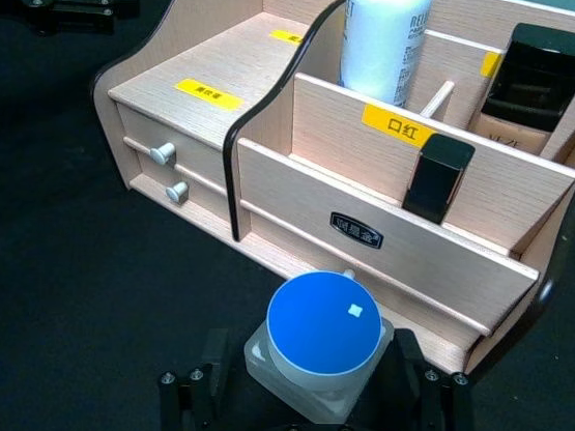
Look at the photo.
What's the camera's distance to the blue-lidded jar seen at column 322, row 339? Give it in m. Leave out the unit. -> 0.183
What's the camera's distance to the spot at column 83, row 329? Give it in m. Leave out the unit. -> 0.243
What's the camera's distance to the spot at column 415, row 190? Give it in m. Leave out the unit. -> 0.184
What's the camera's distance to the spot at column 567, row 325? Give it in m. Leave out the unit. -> 0.248
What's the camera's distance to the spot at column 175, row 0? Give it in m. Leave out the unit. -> 0.282
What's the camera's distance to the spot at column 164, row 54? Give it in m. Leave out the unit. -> 0.294
